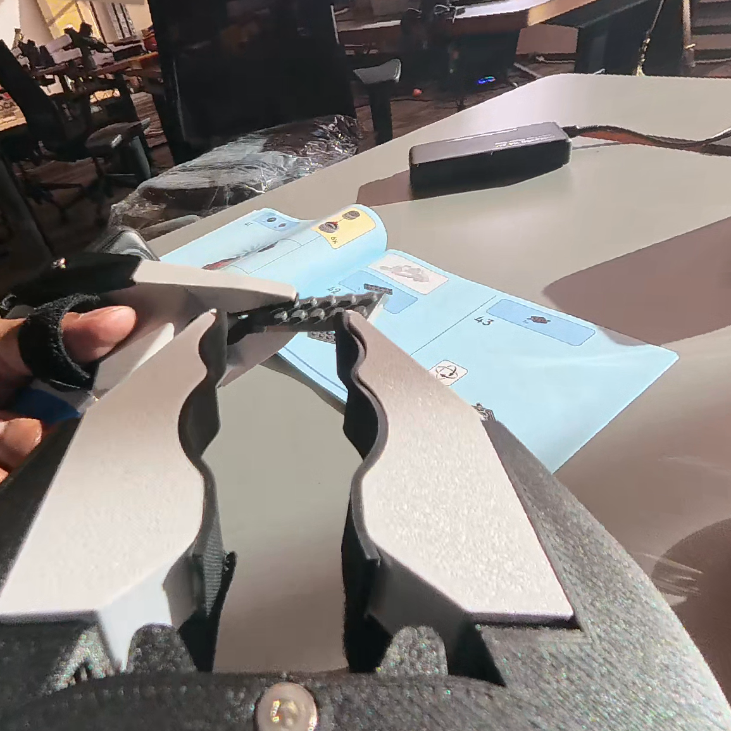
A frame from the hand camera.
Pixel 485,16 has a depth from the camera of 1091 mm.
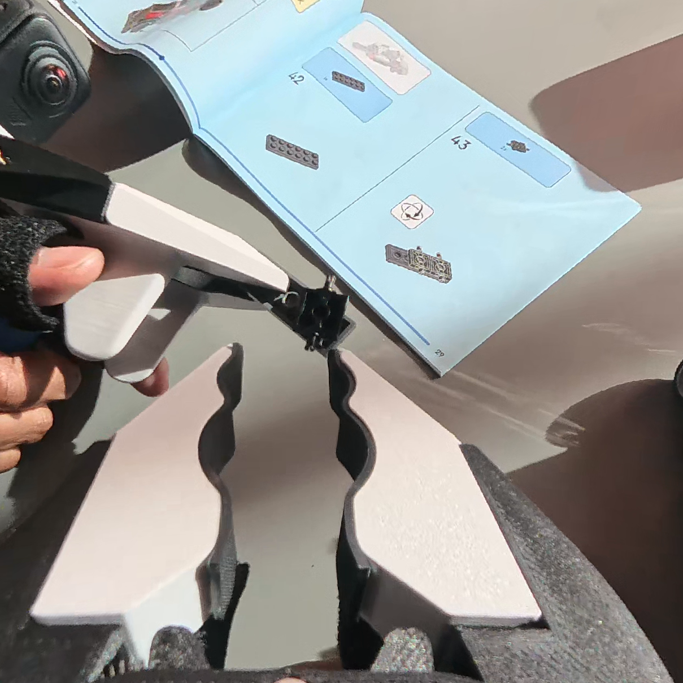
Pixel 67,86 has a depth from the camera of 216 mm.
